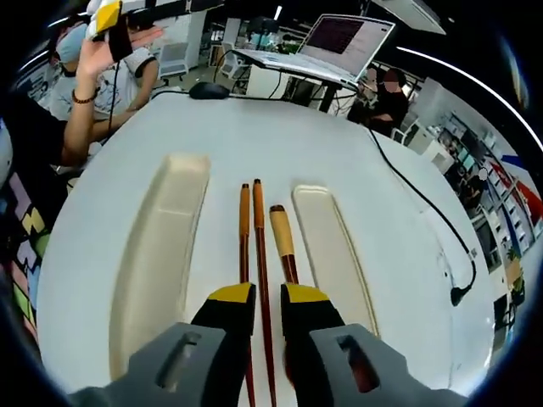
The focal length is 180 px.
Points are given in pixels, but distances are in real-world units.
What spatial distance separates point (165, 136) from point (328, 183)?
25.2 centimetres

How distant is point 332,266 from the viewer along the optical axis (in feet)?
0.51

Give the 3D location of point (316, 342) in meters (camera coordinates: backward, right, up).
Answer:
(-0.045, 0.016, -0.047)

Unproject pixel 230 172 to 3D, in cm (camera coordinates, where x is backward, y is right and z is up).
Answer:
(-20.6, -4.5, 3.6)

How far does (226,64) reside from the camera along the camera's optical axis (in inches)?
72.29

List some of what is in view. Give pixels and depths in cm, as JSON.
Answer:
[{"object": "desk", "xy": [280, 144], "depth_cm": 27.0}, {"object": "chopsticks", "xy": [262, 266], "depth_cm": 14.4}]

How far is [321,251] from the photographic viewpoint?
165mm

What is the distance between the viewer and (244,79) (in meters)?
1.91

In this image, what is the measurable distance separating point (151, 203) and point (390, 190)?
14.34 inches

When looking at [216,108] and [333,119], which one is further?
[333,119]

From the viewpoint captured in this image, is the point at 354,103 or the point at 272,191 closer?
the point at 272,191

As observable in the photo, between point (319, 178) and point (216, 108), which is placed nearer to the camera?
point (319, 178)

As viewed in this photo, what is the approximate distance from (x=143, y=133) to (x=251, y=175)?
19.9cm

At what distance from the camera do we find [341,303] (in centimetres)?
13.4

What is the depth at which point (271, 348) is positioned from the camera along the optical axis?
10.0cm

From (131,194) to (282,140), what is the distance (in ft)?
0.77

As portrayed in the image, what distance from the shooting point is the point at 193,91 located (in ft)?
1.09

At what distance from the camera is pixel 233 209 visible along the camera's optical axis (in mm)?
174
